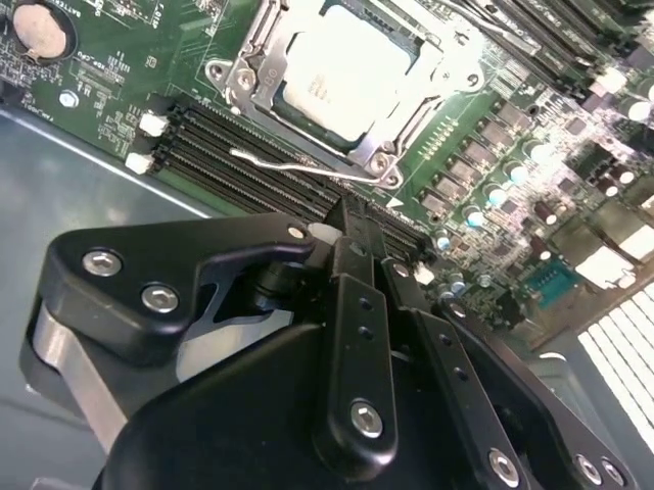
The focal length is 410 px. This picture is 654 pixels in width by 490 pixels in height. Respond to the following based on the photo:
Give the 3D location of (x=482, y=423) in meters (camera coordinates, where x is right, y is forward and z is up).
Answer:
(0.028, 0.072, -0.032)

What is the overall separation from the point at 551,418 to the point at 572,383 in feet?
0.405

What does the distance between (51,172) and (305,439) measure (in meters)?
0.181

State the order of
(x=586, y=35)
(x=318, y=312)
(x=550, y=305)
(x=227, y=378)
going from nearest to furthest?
1. (x=227, y=378)
2. (x=318, y=312)
3. (x=586, y=35)
4. (x=550, y=305)

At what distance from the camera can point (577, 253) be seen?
0.636 ft

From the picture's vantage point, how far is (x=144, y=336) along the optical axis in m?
0.065

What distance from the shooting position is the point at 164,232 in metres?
0.086

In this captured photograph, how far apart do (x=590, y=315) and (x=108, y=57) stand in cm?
25.4

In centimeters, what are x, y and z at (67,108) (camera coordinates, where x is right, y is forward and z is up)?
(-11.7, 18.3, 6.2)

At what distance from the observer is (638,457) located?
0.514 feet

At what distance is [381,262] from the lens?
0.126 meters

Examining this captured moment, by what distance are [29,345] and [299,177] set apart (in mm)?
138

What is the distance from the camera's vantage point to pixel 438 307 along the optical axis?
4.60 inches

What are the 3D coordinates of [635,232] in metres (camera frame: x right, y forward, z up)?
(0.139, 0.180, 0.005)

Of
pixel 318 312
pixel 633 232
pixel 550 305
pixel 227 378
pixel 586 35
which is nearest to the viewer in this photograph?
pixel 227 378

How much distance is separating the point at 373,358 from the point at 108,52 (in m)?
0.171

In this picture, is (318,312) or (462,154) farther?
(462,154)

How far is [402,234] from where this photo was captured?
211 mm

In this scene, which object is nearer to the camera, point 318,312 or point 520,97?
point 318,312

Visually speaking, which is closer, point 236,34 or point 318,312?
point 318,312

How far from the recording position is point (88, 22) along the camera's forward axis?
16.3 cm

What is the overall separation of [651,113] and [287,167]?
16.4 cm

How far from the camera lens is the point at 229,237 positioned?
0.094 metres
